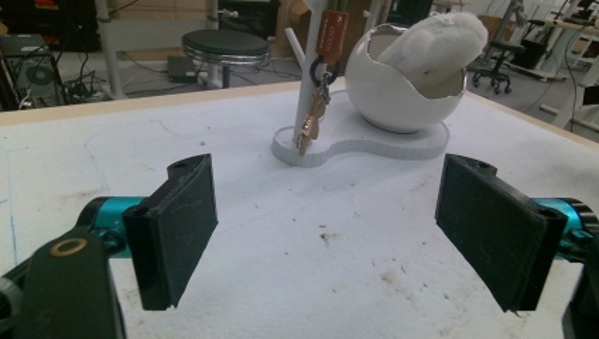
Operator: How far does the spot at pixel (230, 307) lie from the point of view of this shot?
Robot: 17.2 cm
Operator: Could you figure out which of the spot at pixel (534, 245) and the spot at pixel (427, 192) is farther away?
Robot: The spot at pixel (427, 192)
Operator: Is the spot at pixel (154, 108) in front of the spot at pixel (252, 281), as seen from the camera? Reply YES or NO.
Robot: NO
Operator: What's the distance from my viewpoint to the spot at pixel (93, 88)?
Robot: 169.0 cm
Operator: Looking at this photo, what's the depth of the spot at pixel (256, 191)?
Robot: 25.7 cm
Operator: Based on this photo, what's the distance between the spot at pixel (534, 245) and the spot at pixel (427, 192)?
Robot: 23.9 cm
